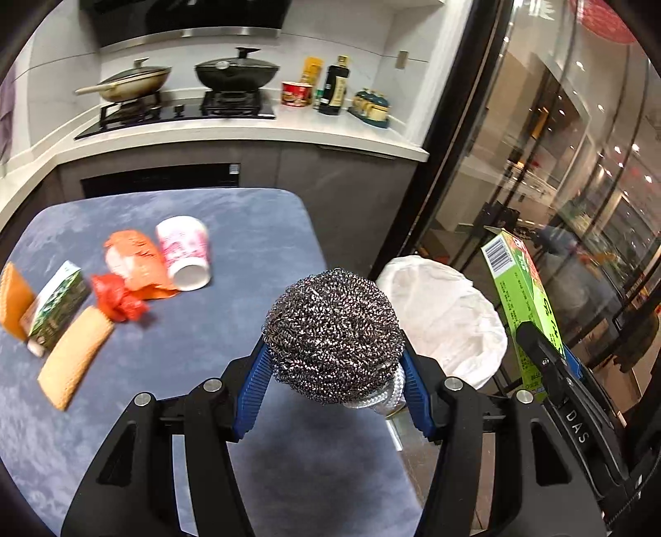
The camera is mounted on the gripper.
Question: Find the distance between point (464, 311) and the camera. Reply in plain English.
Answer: 0.465 m or so.

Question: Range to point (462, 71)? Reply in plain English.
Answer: Estimated at 0.618 m.

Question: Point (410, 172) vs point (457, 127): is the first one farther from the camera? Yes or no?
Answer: Yes.

